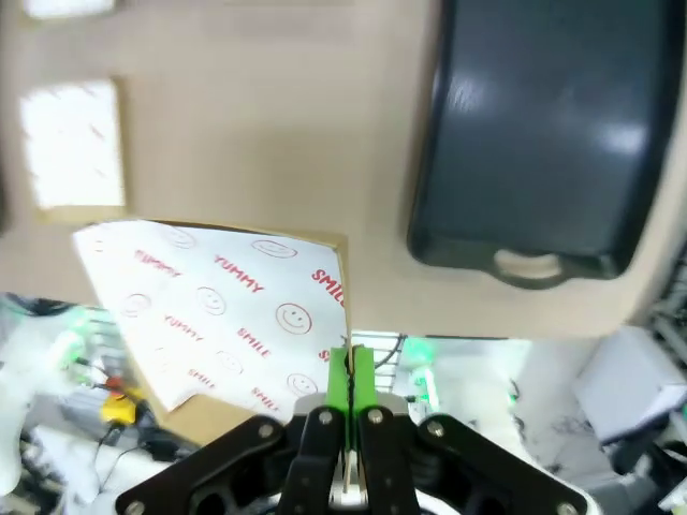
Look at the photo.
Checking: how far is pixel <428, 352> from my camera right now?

0.636 m

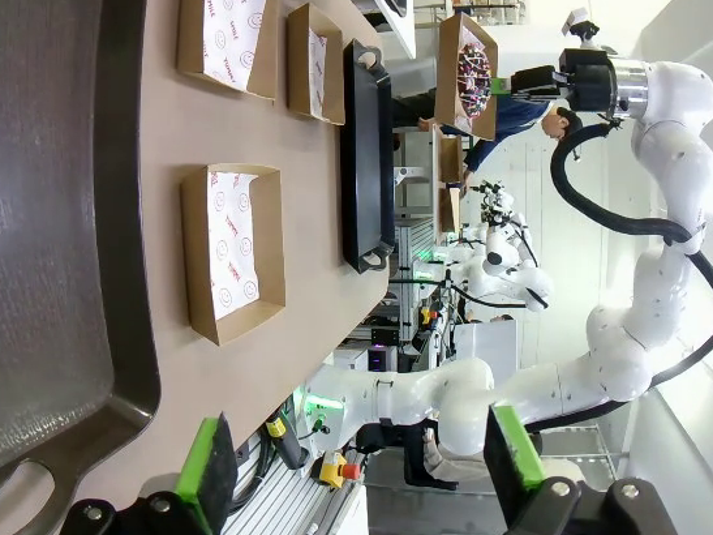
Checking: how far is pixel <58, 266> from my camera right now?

0.241 m

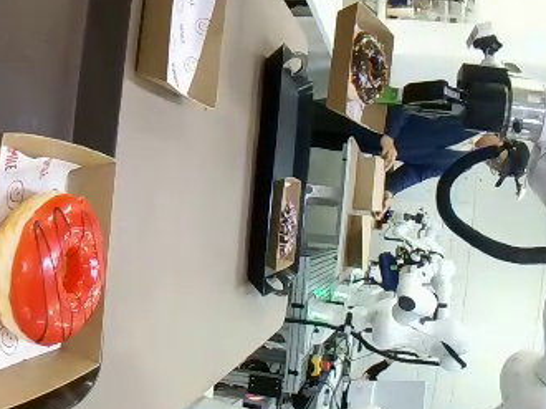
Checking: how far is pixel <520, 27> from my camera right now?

4.366 m

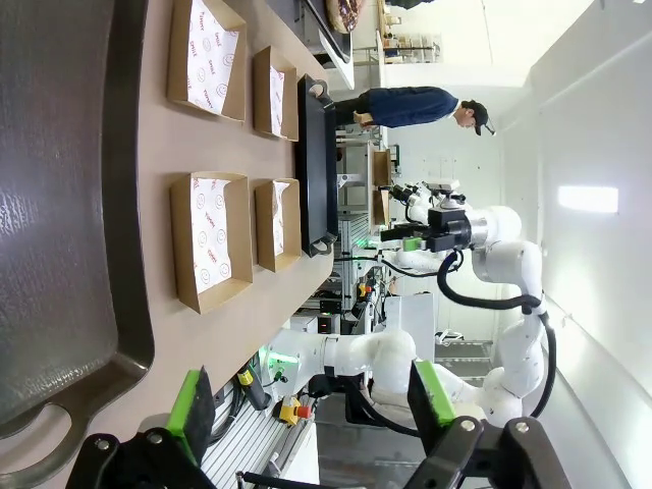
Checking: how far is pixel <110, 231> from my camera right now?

0.264 m

